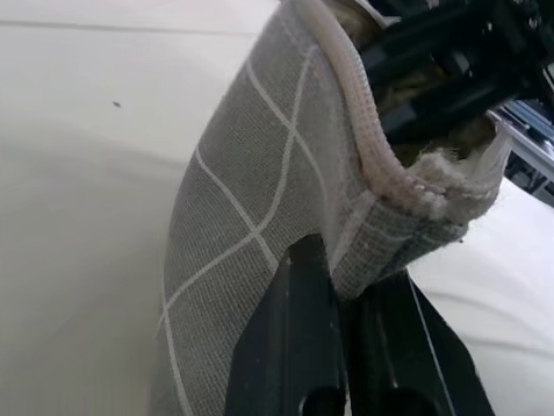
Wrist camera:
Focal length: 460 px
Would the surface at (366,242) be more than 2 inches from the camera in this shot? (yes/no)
Yes.
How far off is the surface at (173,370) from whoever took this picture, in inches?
Depth: 4.3 inches.
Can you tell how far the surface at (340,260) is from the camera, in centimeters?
Its depth is about 6.7 centimeters.
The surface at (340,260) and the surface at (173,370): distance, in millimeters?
Roughly 62 millimeters.
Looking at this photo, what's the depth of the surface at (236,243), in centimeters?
11.5 centimeters from the camera.
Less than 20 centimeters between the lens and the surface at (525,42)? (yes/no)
Yes.
